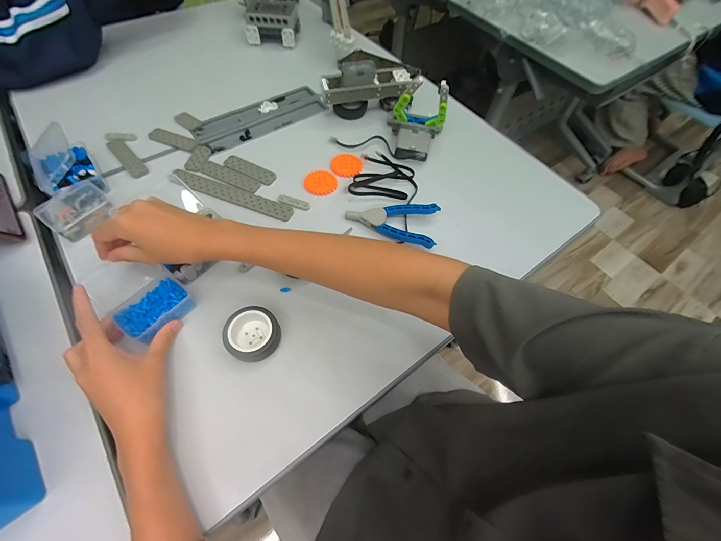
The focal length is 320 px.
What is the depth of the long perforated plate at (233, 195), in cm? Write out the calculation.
Endpoints: (173, 173), (292, 215)
Actual size ≈ 18.8 cm
Size in the image = √((292 − 173)² + (215 − 173)²) = 126 px
Distance from the camera = focal length × actual size / size in the image = 320 × 18.8 / 126 = 47.7 cm
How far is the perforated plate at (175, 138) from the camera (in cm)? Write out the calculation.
Endpoints: (149, 132), (196, 147)
Actual size ≈ 8.1 cm
Size in the image = √((196 − 149)² + (147 − 132)²) = 49 px
Distance from the camera = focal length × actual size / size in the image = 320 × 8.1 / 49 = 52.9 cm
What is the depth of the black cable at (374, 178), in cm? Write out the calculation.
Endpoints: (331, 138), (414, 197)
Actual size ≈ 16.6 cm
Size in the image = √((414 − 331)² + (197 − 138)²) = 102 px
Distance from the camera = focal length × actual size / size in the image = 320 × 16.6 / 102 = 52.1 cm
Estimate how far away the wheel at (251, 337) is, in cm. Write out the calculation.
Endpoints: (222, 334), (281, 334)
Actual size ≈ 6.7 cm
Size in the image = 281 − 222 = 59 px
Distance from the camera = focal length × actual size / size in the image = 320 × 6.7 / 59 = 36.3 cm
